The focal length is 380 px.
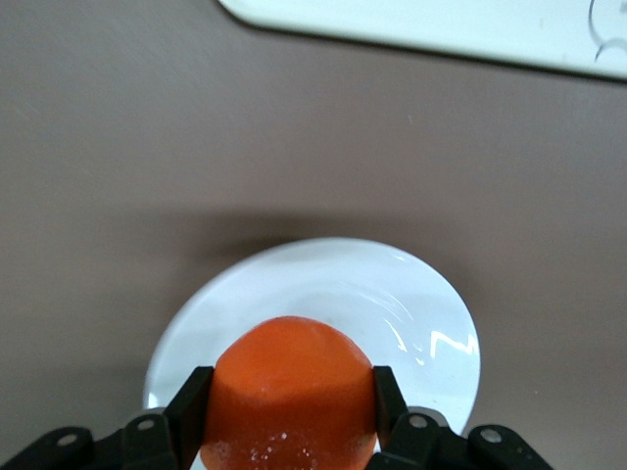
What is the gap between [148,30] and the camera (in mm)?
206

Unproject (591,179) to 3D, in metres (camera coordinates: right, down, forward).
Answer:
(0.212, -0.046, 0.291)

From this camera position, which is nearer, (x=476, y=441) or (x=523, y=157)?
(x=476, y=441)

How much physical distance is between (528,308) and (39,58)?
1.222ft

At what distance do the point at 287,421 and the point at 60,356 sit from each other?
190mm

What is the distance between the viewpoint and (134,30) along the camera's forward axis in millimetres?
205

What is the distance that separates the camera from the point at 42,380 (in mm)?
240

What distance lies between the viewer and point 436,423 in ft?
0.36

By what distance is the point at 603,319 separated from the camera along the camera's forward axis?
0.33 meters

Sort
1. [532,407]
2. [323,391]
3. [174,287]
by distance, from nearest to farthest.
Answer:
1. [323,391]
2. [174,287]
3. [532,407]

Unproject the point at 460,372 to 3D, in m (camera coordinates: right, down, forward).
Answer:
(0.111, 0.103, 0.292)

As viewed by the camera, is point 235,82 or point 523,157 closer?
point 235,82

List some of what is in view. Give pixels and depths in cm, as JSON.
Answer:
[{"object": "orange", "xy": [289, 378], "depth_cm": 13.4}, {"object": "plate", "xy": [393, 294], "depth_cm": 26.3}]

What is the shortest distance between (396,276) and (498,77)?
15.1 centimetres

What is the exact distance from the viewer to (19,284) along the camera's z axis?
0.22 metres

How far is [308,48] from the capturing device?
0.738 feet

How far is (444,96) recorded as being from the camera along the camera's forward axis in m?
0.25

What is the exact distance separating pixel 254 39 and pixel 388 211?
0.449ft
